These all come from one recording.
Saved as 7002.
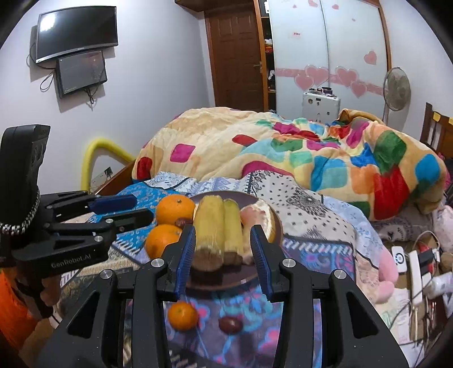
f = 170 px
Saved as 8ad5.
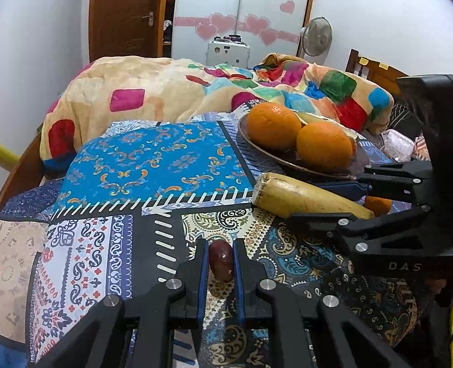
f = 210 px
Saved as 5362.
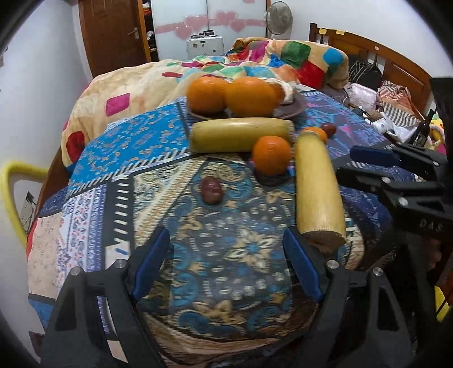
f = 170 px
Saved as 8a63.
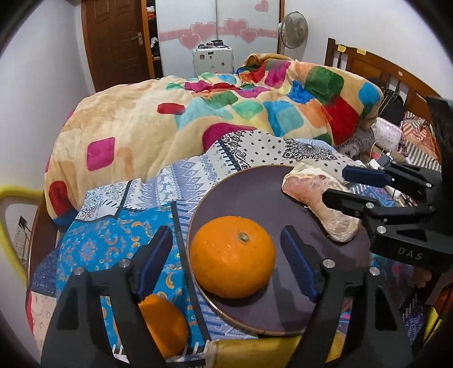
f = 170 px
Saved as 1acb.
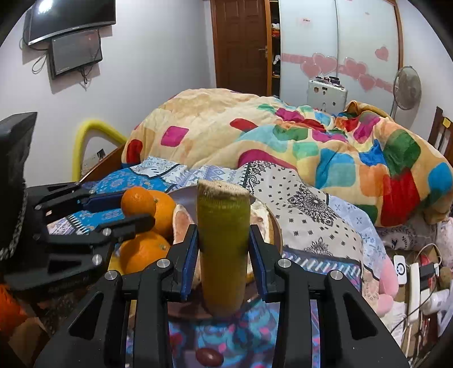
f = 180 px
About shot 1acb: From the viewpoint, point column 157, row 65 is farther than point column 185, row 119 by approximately 79.1 cm.
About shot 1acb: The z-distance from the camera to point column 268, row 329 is 12.4 cm.
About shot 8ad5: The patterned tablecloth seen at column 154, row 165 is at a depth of 21.3 cm.
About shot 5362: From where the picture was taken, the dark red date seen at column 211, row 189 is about 14.5 cm away.
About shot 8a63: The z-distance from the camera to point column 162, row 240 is 9.4 cm.
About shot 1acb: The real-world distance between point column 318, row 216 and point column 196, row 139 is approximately 40.4 cm.
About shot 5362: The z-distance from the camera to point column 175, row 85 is 48.9 cm.
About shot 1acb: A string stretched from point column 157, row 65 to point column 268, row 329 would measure 199.4 cm.
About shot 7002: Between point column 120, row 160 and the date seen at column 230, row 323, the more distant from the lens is point column 120, row 160.
